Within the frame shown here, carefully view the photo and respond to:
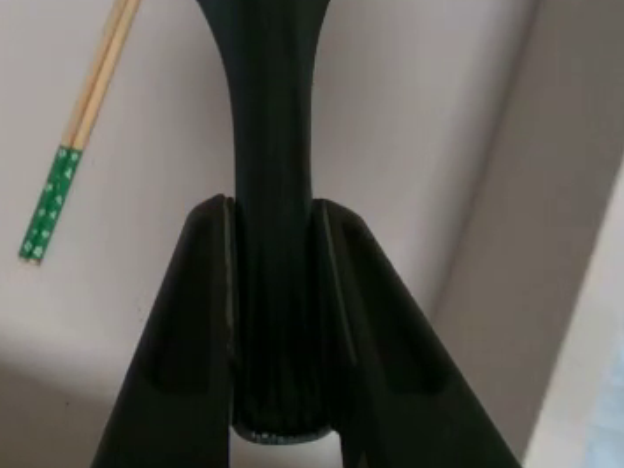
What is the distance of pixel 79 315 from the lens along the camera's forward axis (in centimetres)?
34.4

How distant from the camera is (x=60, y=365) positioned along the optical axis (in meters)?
0.34

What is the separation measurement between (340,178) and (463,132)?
8.4 centimetres

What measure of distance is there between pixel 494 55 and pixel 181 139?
0.20 meters

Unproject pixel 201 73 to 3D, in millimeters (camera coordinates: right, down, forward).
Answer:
(-72, -104, 363)

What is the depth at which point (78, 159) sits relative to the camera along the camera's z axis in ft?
1.13

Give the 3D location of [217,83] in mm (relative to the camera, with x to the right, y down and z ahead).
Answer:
(-62, -97, 364)

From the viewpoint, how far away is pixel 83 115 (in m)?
0.35

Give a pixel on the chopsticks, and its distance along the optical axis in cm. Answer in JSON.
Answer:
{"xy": [94, 85], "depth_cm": 34.9}

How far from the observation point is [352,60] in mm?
374

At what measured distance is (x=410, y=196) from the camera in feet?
1.25

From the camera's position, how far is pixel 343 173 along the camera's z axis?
1.234ft

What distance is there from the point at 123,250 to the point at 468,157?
227 mm

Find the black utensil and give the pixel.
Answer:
(266, 60)

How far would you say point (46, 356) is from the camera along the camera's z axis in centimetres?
34.0

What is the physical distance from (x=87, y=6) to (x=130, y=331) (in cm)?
20.9
